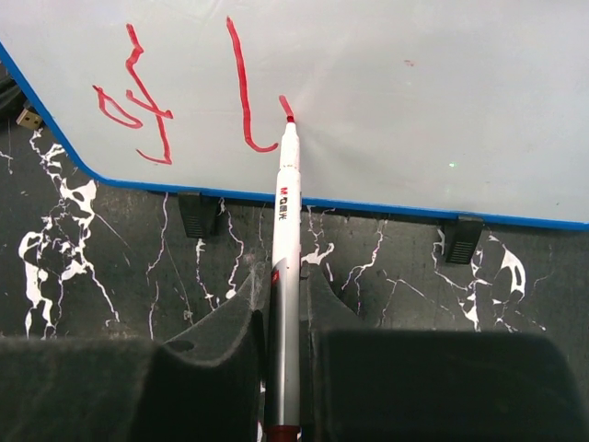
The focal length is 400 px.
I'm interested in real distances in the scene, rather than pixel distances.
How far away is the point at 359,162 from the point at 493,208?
0.072m

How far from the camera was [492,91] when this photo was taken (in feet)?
0.492

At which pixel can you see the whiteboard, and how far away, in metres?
[489, 101], 0.153 metres

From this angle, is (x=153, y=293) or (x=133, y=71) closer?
(x=133, y=71)

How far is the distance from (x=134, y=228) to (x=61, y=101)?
9.3 cm

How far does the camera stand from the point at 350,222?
0.793ft

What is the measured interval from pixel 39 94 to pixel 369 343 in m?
0.222

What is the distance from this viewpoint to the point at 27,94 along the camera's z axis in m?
0.200

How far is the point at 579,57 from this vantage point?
0.134m

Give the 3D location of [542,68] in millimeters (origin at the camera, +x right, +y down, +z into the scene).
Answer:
(89, -55, 139)

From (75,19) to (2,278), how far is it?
0.206 meters

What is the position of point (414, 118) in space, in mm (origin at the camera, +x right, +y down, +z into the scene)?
(51, -43, 166)

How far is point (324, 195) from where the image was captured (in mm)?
212

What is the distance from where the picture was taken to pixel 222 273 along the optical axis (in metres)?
0.254

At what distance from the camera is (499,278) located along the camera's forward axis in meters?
0.225

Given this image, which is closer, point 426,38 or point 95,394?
point 95,394

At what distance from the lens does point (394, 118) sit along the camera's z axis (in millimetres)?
168

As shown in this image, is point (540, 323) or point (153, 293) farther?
point (153, 293)

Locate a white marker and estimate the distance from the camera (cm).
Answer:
[286,212], 14.9 cm
